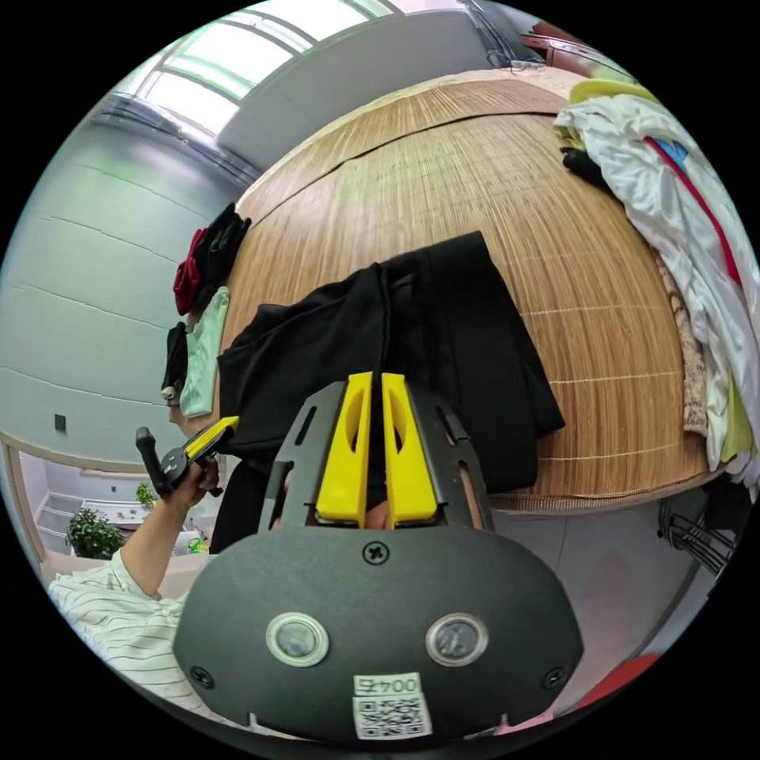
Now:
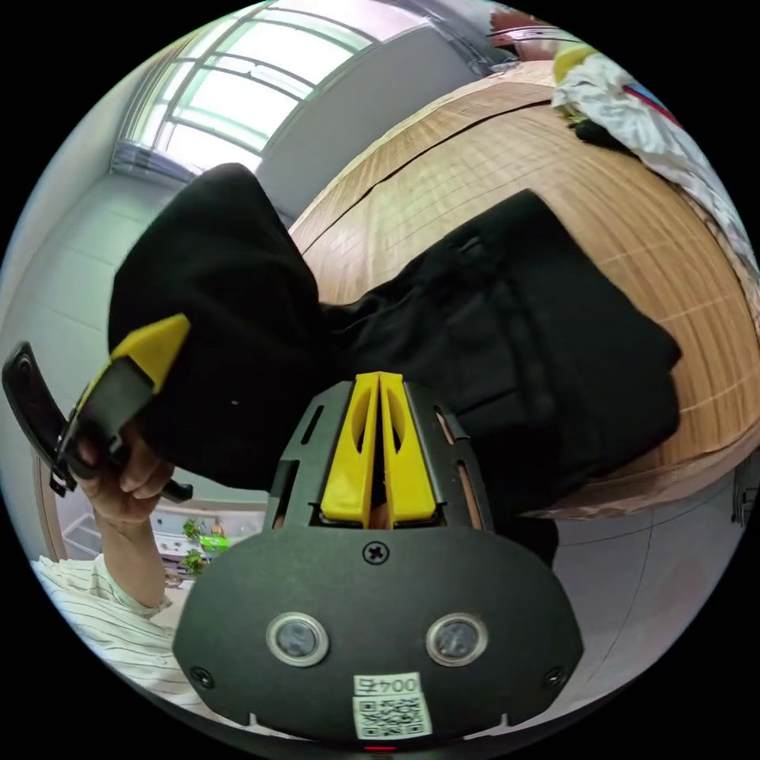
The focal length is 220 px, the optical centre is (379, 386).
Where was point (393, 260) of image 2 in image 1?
[345, 257]
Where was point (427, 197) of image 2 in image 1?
[390, 192]
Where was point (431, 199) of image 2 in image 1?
[393, 195]
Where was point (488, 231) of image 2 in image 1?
[426, 270]
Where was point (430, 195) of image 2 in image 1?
[394, 190]
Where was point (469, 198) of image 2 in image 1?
[429, 207]
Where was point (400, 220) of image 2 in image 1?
[359, 212]
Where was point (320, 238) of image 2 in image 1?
[281, 206]
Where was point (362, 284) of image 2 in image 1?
[312, 276]
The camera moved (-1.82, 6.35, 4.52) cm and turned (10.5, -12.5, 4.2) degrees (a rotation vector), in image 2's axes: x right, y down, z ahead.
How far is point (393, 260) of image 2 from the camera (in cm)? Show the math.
Match in image 1: (345, 257)
Lens distortion: too large to triangulate
Depth by eye: about 34.7 cm
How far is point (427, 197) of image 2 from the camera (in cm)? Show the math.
Match in image 1: (390, 192)
Lens distortion: too large to triangulate
Depth by eye: about 33.7 cm
